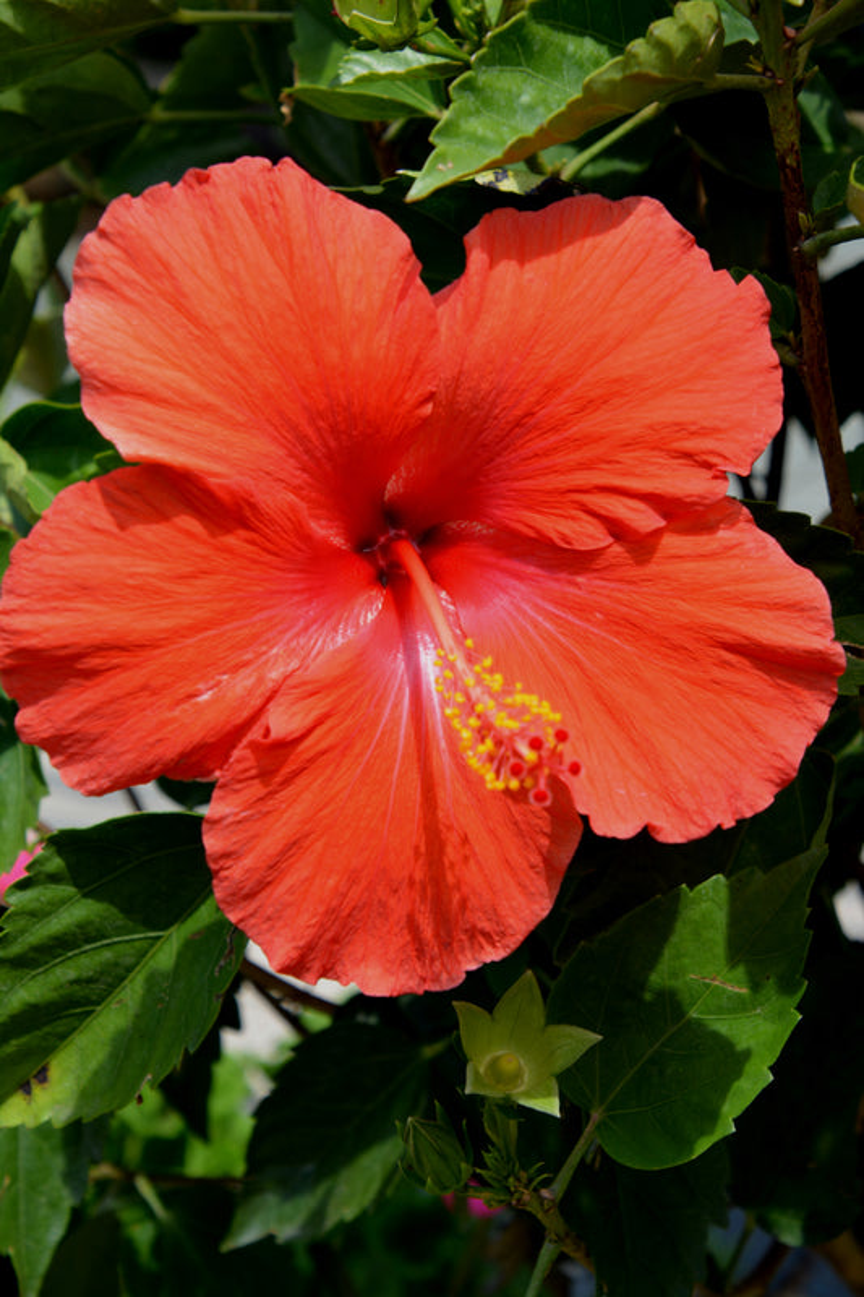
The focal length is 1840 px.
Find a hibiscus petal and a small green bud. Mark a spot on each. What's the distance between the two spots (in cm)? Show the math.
Hibiscus petal: at (662, 663), depth: about 28.4 cm
Small green bud: at (519, 1048), depth: about 29.3 cm
Gap across the image: about 6.5 cm
Depth gap = 29.3 - 28.4 = 0.9 cm
Distance = sqrt(gap across the image^2 + depth gap^2) = sqrt(6.5^2 + 0.9^2) = 6.6 cm
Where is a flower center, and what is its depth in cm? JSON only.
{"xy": [488, 706], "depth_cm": 28.7}
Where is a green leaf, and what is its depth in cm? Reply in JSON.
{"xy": [688, 1010], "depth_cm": 30.8}
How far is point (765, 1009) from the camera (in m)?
0.299
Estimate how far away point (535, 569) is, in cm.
29.9
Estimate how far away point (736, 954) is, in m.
0.304
